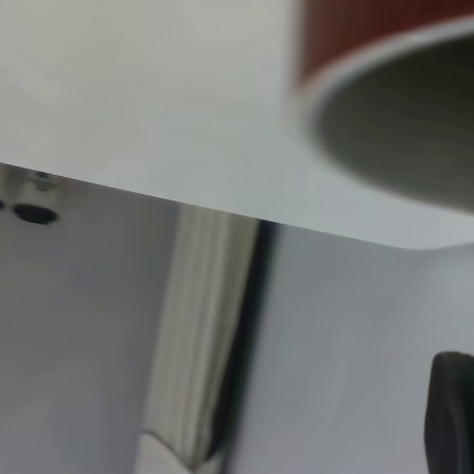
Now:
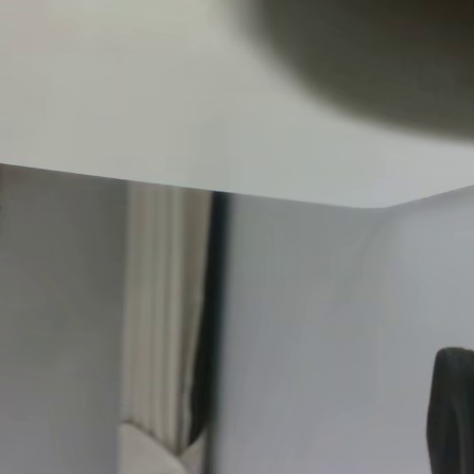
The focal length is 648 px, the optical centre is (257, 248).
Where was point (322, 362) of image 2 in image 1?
[340, 395]
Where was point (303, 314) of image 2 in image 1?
[327, 348]
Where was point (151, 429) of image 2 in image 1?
[170, 443]
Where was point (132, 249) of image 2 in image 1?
[174, 268]
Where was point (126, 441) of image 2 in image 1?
[146, 451]
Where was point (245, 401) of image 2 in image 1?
[264, 426]
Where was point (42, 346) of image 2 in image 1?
[80, 350]
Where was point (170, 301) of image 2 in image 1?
[204, 321]
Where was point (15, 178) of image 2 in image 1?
[76, 190]
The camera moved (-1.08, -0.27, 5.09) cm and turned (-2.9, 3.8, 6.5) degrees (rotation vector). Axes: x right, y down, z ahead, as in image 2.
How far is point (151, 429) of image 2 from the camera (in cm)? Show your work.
Match in image 1: (170, 443)
Lens distortion: small
Corrected for the turn = (170, 443) rotated by (2.9, -3.8, -6.5) degrees = (148, 420)
Disparity in y = 420 - 429 = -9 px, too small to triangulate
Estimated depth ≈ 115.9 cm
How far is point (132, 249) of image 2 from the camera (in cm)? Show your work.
Match in image 1: (174, 268)
Lens distortion: small
Corrected for the turn = (174, 268) rotated by (2.9, -3.8, -6.5) degrees = (131, 247)
Disparity in y = 247 - 249 = -2 px, too small to triangulate
Estimated depth ≈ 118.5 cm
